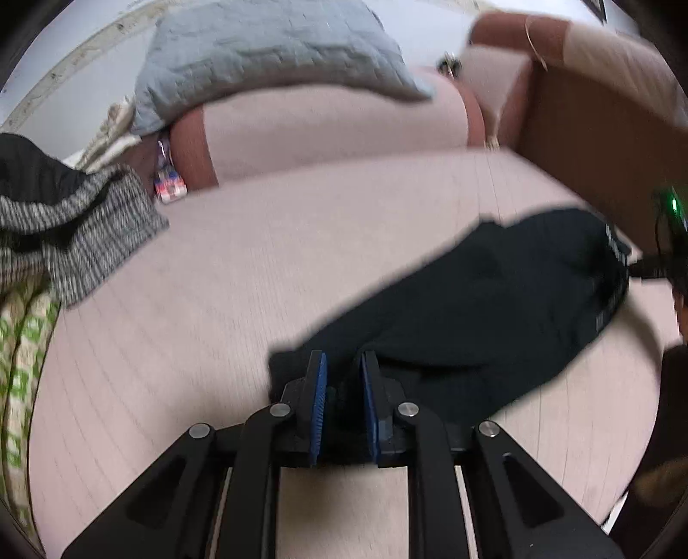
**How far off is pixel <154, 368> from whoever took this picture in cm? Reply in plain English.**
From the viewpoint of this photo, pixel <154, 368> is 19.5 cm away.

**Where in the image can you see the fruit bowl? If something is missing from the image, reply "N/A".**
N/A

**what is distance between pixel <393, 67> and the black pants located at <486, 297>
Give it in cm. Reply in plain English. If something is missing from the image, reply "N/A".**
From pixel <393, 67> to the black pants located at <486, 297> it is 50.5 cm.

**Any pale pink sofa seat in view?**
Yes.

